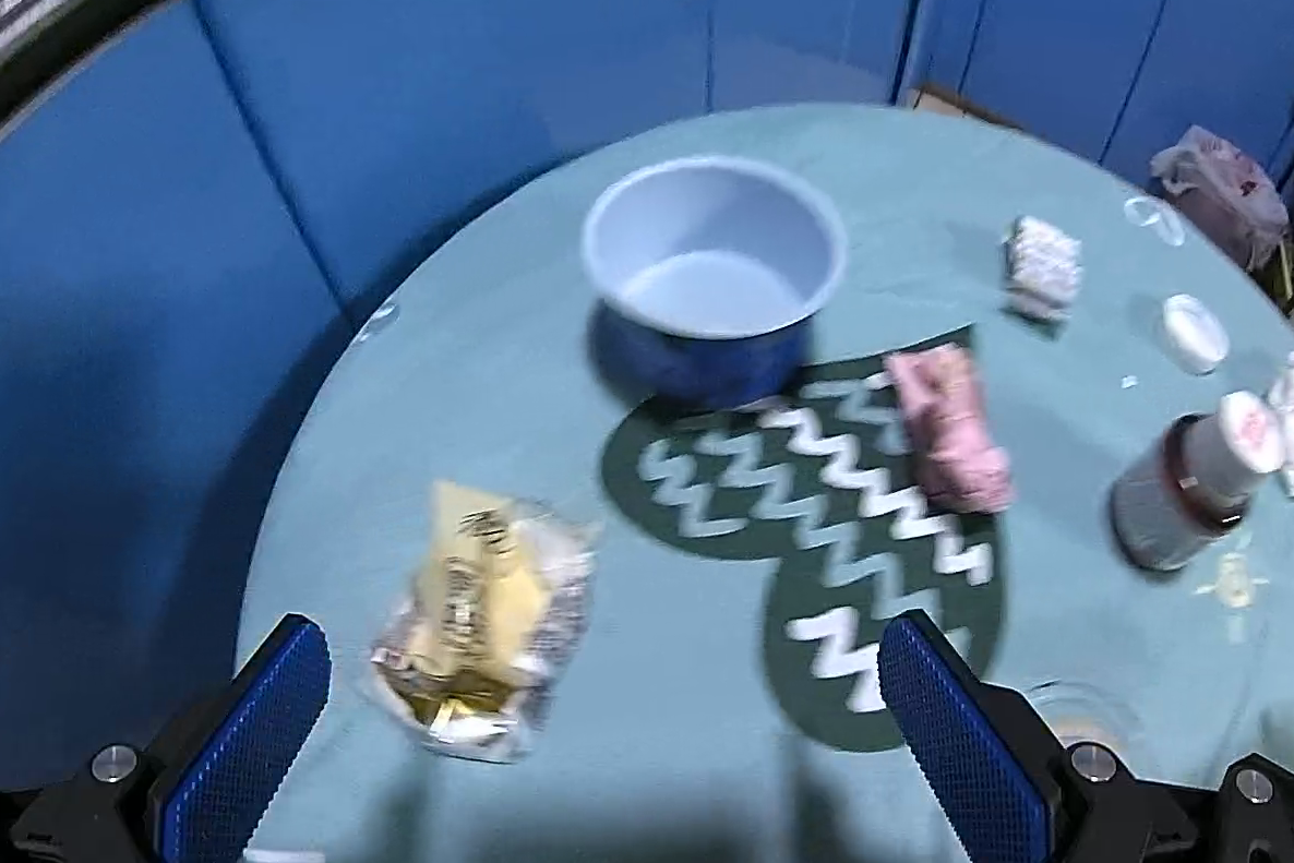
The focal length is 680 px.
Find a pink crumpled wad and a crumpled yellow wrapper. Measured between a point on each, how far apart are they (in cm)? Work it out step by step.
Pink crumpled wad: at (949, 431), depth ≈ 19.0 cm
Crumpled yellow wrapper: at (486, 624), depth ≈ 17.8 cm
Difference across the image ≈ 14.9 cm
Depth difference = 19.0 - 17.8 = 1.2 cm
Straight-line distance = √(difference across the image² + depth difference²) = √(14.9² + 1.2²) = 14.9 cm
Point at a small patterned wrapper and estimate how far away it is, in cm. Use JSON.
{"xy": [1042, 262], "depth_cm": 23.9}
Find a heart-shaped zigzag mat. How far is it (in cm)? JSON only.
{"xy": [824, 526], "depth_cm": 21.1}
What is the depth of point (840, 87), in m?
0.813
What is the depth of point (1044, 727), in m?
0.071
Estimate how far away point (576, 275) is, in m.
0.277
